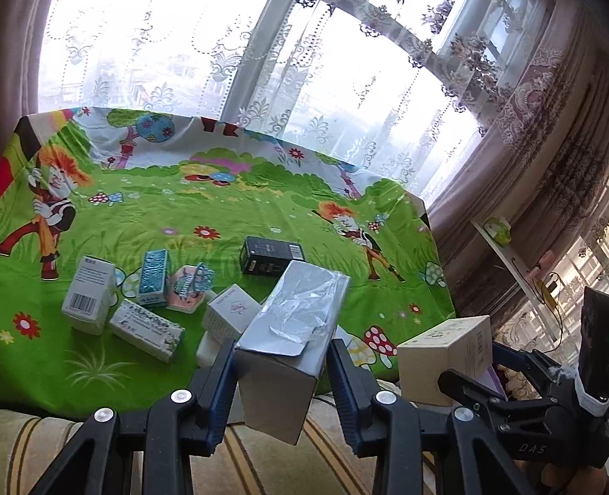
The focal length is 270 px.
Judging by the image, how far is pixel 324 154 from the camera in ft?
2.75

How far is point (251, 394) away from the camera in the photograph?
0.337 feet

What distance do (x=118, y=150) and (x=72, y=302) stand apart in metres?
0.42

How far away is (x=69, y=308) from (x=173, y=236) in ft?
0.65

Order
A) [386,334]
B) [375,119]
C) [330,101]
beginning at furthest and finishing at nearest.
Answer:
[375,119], [330,101], [386,334]

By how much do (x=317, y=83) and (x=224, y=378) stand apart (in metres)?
0.81

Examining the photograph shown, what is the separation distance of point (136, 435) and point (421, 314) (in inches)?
20.44

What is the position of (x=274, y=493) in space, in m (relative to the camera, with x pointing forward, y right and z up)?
(0.121, -0.015, -0.159)

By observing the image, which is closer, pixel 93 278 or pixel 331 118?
pixel 93 278

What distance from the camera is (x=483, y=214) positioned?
3.452 ft

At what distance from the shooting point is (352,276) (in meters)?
0.47

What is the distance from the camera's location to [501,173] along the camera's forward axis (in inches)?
35.60

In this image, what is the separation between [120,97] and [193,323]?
0.64 metres

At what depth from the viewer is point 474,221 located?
3.460 ft

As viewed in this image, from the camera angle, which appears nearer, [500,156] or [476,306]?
[500,156]

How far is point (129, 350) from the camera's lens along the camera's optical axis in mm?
215

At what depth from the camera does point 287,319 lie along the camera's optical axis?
0.11 m

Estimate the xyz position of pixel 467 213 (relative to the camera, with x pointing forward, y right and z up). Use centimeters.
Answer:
(104.0, 72.6, 16.6)

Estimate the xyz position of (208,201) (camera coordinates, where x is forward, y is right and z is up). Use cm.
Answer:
(46.1, -17.0, 8.5)

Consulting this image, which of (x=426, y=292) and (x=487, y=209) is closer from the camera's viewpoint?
(x=426, y=292)

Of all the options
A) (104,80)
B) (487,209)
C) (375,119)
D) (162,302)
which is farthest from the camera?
(487,209)

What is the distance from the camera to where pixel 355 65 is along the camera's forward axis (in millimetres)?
675

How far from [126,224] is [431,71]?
1007mm
